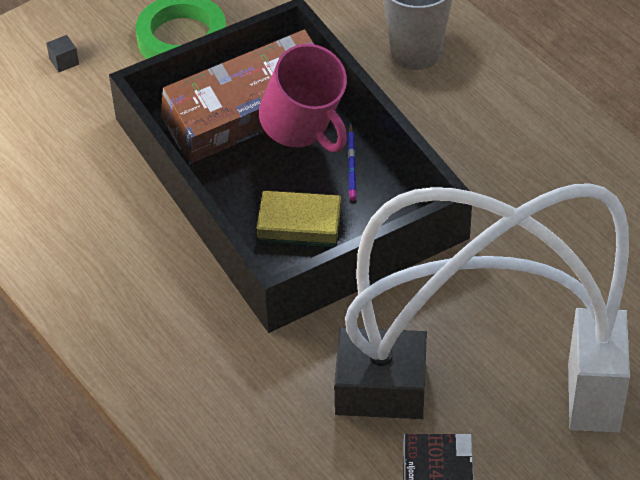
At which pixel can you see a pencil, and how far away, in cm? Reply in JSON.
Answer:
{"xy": [351, 164], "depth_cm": 203.7}

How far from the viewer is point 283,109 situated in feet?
6.372

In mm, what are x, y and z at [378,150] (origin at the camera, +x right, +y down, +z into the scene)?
(69, -105, 2061)

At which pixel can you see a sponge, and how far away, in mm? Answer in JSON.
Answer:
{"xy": [299, 218], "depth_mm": 1962}

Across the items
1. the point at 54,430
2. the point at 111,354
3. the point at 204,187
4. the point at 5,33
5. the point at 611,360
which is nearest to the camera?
the point at 611,360

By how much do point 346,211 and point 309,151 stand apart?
0.343 feet

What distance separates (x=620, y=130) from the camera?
2.077m

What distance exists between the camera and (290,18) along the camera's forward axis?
2.131 metres

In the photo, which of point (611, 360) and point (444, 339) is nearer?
point (611, 360)

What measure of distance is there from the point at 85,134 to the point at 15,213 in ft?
0.469

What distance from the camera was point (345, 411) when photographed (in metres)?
1.812

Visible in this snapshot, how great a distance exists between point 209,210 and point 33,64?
0.401 m

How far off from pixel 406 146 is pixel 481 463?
40.4 centimetres

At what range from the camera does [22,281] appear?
1.948 meters

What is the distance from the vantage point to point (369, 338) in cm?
177.5

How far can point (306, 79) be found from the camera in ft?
6.623

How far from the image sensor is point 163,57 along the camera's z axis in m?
2.069

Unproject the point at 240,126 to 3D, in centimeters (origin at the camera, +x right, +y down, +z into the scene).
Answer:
(-9.3, -13.2, 203.7)

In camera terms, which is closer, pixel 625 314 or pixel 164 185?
pixel 625 314
